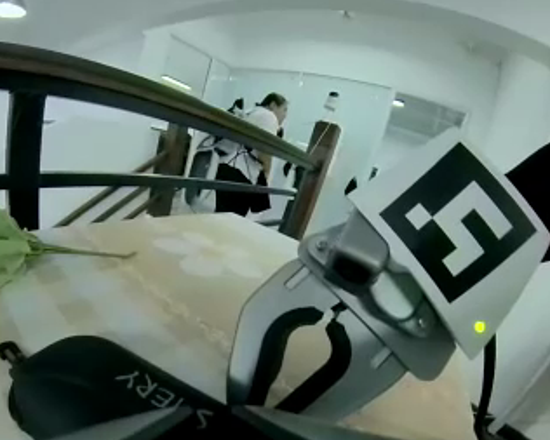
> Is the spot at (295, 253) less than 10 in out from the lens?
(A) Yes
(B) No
(B) No
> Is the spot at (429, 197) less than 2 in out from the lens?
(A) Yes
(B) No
(B) No
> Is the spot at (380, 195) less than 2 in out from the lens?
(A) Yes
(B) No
(B) No
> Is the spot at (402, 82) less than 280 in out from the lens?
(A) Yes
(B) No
(A) Yes
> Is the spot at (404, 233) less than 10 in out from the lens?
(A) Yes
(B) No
(A) Yes
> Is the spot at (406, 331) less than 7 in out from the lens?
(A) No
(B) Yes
(B) Yes
